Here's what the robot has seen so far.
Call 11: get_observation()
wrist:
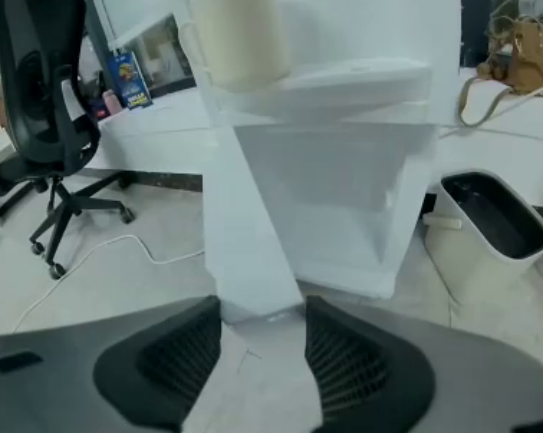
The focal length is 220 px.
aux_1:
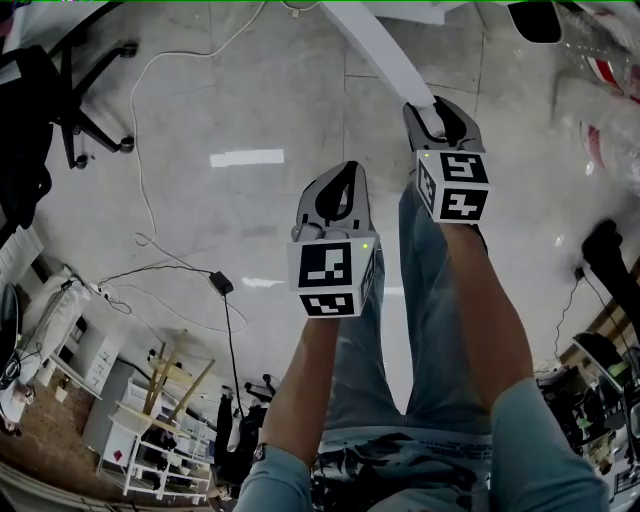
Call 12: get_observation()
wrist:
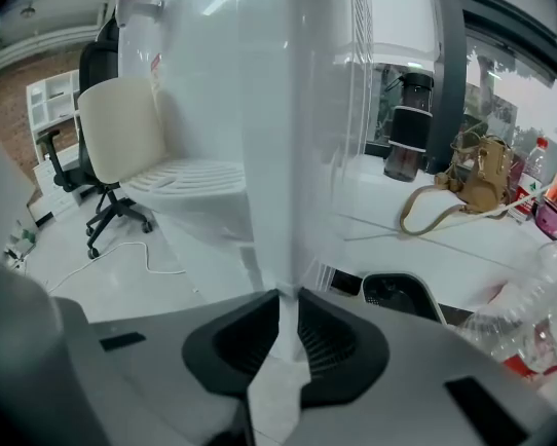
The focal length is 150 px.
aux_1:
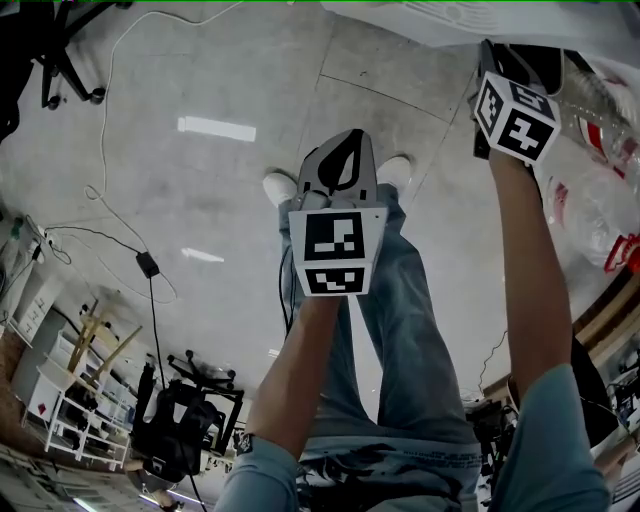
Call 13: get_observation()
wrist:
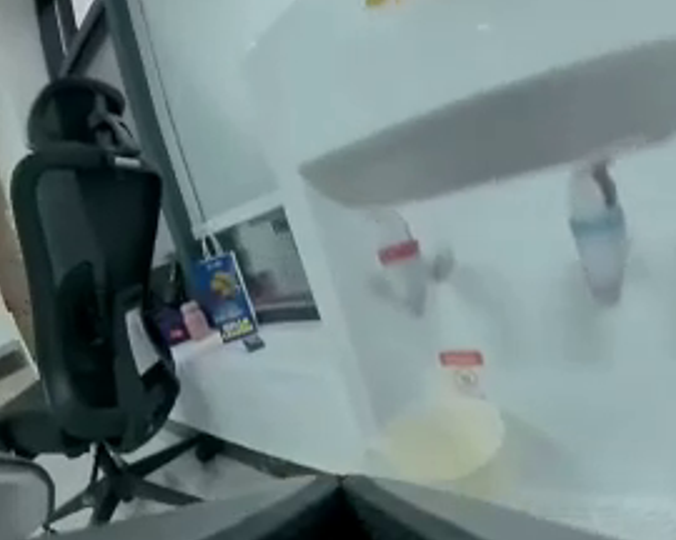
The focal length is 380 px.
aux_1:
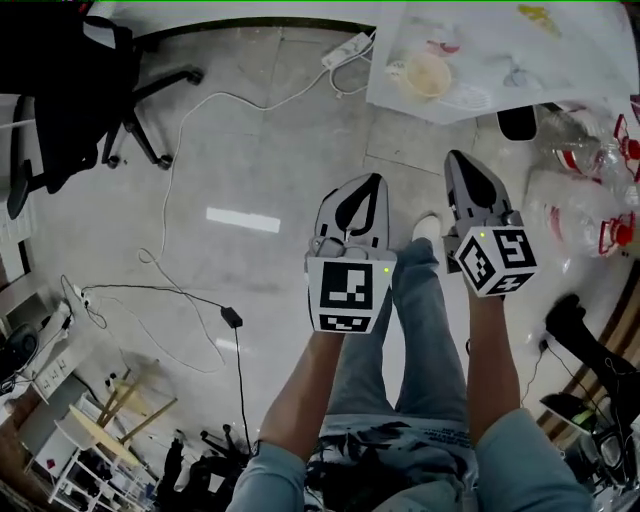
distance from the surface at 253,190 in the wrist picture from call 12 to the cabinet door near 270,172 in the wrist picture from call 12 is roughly 1.6 cm
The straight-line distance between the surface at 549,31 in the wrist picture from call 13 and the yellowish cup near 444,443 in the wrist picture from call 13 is 24.7 cm.
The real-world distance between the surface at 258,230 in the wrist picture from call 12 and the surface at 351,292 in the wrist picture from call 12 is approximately 50.6 cm.
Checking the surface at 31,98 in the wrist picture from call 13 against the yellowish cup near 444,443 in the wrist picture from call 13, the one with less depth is the yellowish cup near 444,443 in the wrist picture from call 13.
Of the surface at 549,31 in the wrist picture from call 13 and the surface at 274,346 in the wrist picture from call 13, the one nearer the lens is the surface at 549,31 in the wrist picture from call 13.
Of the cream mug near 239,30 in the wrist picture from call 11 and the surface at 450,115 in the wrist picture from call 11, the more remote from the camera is the surface at 450,115 in the wrist picture from call 11.
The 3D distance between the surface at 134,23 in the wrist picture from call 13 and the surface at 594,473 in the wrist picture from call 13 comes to 183.6 cm.
